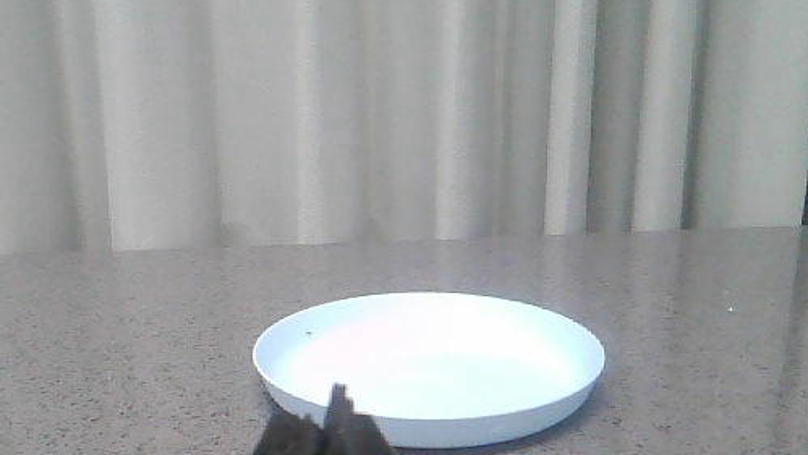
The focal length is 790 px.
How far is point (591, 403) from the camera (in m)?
0.40
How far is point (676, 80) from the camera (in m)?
0.72
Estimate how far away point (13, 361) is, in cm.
48.2
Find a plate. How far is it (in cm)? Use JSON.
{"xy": [429, 361], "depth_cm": 45.6}
